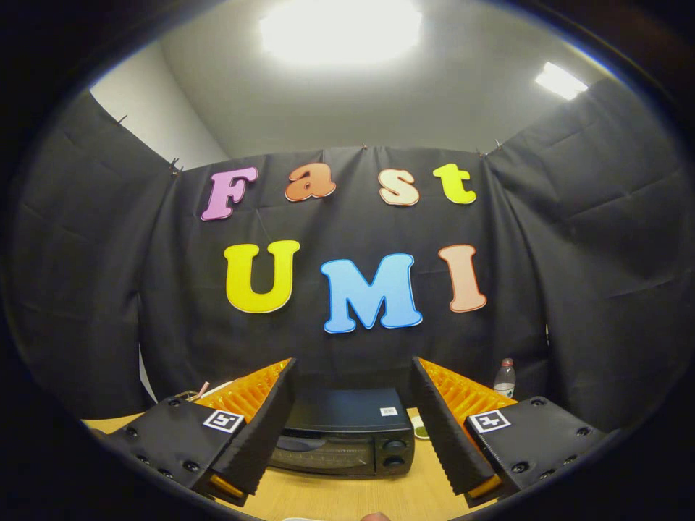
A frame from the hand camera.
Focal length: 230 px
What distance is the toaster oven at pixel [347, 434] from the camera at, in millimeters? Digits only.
279
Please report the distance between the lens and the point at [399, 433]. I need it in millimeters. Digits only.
273
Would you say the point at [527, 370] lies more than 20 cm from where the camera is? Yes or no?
yes
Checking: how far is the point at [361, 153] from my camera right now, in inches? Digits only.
41.2
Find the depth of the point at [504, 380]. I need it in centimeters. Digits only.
40.2
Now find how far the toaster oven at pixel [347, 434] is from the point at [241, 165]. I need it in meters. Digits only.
1.262
